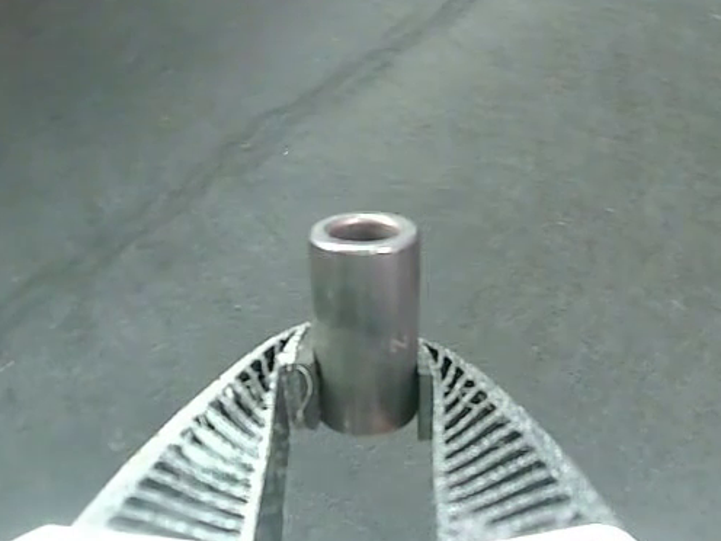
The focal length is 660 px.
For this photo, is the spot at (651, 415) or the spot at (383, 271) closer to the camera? spot at (383, 271)
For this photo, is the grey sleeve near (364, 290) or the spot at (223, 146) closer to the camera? grey sleeve near (364, 290)
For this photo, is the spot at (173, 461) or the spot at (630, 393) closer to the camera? spot at (173, 461)
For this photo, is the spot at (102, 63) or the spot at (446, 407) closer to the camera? spot at (446, 407)
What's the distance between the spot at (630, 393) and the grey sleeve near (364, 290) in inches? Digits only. 6.0
